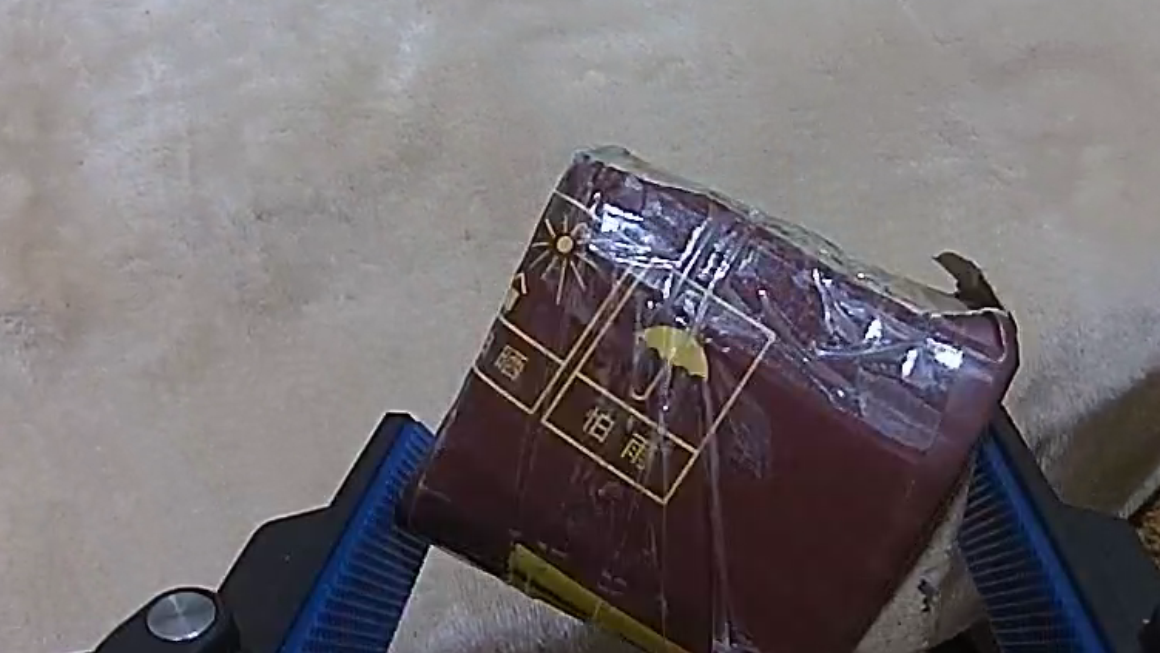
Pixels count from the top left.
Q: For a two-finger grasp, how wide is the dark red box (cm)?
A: 5.2 cm
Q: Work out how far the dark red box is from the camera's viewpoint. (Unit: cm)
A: 9.6 cm
